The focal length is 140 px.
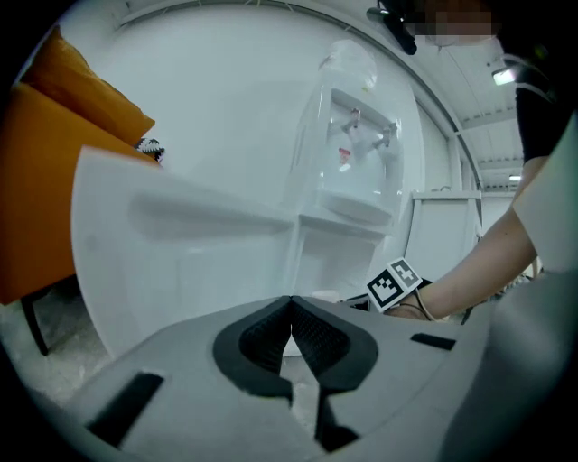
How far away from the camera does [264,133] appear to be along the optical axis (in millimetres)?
552

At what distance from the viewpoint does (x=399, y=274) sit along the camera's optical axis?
21.1 centimetres

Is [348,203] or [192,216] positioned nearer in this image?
[348,203]

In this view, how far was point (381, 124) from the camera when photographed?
0.957 ft

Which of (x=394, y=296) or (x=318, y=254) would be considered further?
(x=318, y=254)

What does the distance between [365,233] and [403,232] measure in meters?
0.828

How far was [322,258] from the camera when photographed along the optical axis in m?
0.326

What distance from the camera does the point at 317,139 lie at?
0.256 metres

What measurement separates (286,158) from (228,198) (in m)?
0.322

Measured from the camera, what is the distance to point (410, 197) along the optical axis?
2.708 ft

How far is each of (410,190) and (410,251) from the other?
0.461 metres

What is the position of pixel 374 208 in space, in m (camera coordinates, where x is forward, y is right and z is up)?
(0.259, 0.178, 0.045)

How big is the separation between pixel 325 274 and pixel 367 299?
11.8cm

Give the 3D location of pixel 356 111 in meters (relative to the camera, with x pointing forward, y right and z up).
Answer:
(0.241, 0.157, 0.280)

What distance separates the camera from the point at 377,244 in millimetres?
358

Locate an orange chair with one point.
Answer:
(45, 180)

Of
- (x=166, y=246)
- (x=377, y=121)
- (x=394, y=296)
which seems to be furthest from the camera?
(x=166, y=246)

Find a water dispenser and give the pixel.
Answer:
(356, 153)

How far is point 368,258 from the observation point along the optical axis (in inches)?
14.16
